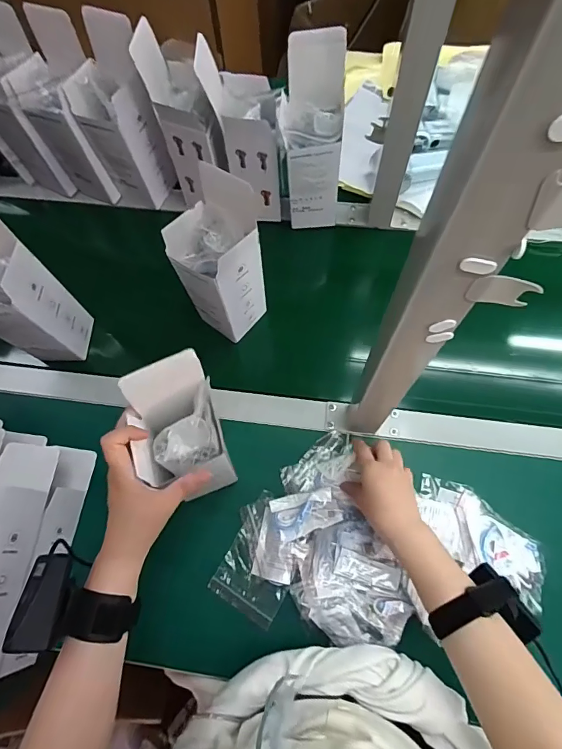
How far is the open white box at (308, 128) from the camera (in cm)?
58.2
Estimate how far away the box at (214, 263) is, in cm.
52.4
